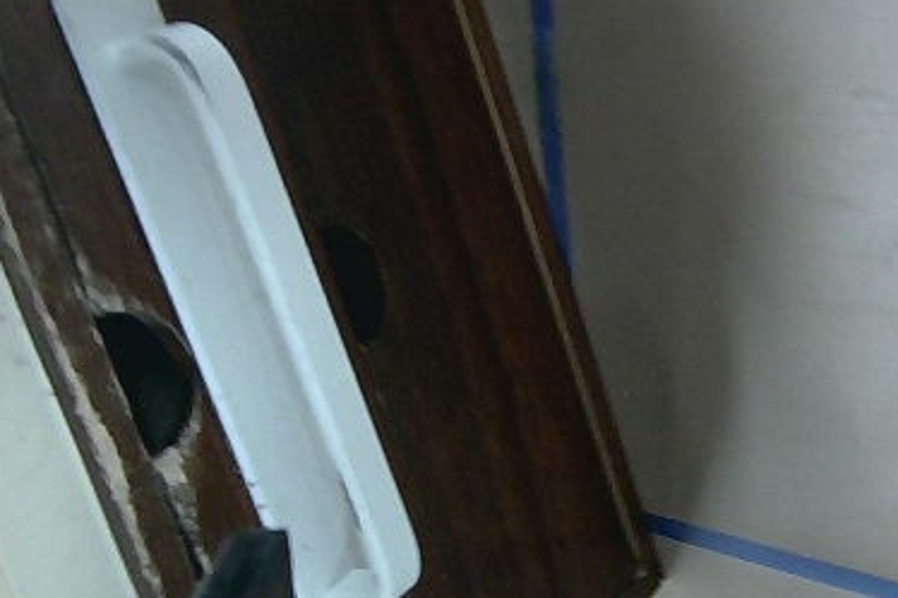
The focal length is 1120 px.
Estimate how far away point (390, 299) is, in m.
0.364
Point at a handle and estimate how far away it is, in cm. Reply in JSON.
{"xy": [169, 92], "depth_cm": 28.1}
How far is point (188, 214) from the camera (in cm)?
28.9
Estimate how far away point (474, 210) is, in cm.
40.0
